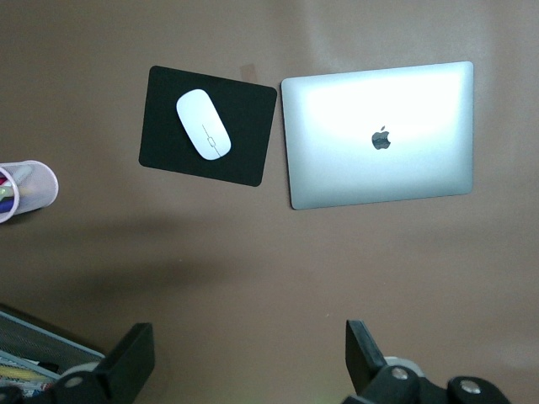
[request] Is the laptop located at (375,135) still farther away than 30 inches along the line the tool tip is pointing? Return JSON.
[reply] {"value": false}
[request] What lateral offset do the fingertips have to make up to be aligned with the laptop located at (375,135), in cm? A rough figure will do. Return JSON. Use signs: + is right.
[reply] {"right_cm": 18}
